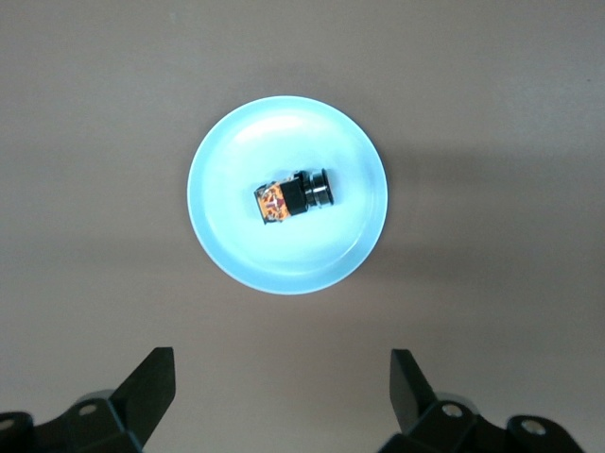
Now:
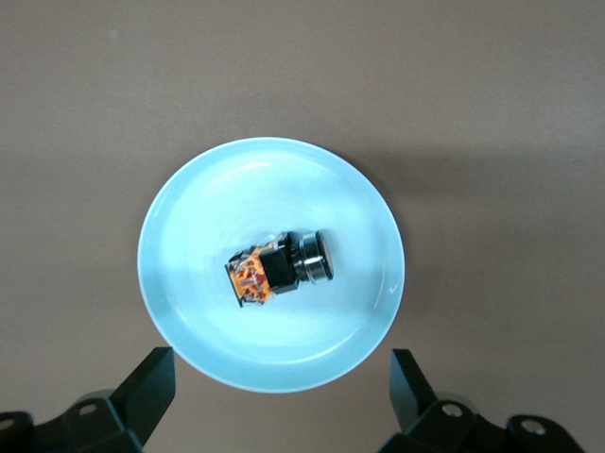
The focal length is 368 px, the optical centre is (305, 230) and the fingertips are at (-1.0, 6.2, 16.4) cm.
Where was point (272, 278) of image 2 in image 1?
[289, 202]
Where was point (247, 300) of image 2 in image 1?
[269, 220]
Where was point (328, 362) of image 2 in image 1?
[325, 274]
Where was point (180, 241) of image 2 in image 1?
[218, 176]
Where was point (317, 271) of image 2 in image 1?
[322, 196]
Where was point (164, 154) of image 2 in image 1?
[207, 109]
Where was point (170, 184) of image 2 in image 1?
[214, 131]
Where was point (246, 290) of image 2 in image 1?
[269, 211]
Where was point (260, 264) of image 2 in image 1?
[280, 191]
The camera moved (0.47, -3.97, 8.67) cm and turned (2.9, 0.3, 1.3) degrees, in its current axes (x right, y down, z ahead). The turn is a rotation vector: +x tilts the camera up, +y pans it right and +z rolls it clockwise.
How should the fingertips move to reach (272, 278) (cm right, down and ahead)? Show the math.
In image 1: (289, 202)
Lens distortion: small
Corrected for the turn = (289, 202) rotated by (-2.9, -0.3, -1.3) degrees = (287, 221)
Shift in y = 221 - 278 = -57 px
Pixels from centre = 221 - 230 = -9 px
Depth = (focal length * move down - pixels from centre * move ahead) / shift = (368 * (-3.97) - (-9) * 8.67) / (-57) = (-1460.96 - (-78.03)) / (-57) = -1382.93 / (-57) = 24.3 cm
Right of the camera = (x - centre x) * depth / focal length = (272 - 305) * 24.3 / 368 = -2.2 cm
Down from the camera = (y - centre y) * depth / focal length = (278 - 230) * 24.3 / 368 = 3.2 cm
From the fingertips = (right, down, depth) - fingertips = (-2.2, 3.2, 24.3) - (-1.0, 6.2, 16.4) = (-1.2, -3.0, 7.9) cm
Between the fingers? no
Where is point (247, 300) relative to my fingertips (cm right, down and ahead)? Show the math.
In image 1: (269, 220)
Lens distortion: small
Corrected for the turn = (269, 220) rotated by (-2.9, -0.3, -1.3) degrees = (267, 239)
Shift in y = 239 - 300 = -61 px
Pixels from centre = 239 - 230 = 9 px
Depth = (focal length * move down - pixels from centre * move ahead) / shift = (368 * (-3.97) - 9 * 8.67) / (-61) = (-1460.96 - 78.03) / (-61) = -1538.99 / (-61) = 25.2 cm
Right of the camera = (x - centre x) * depth / focal length = (247 - 305) * 25.2 / 368 = -4.0 cm
Down from the camera = (y - centre y) * depth / focal length = (300 - 230) * 25.2 / 368 = 4.8 cm
From the fingertips = (right, down, depth) - fingertips = (-4.0, 4.8, 25.2) - (-1.0, 6.2, 16.4) = (-3.0, -1.4, 8.8) cm
Between the fingers? no
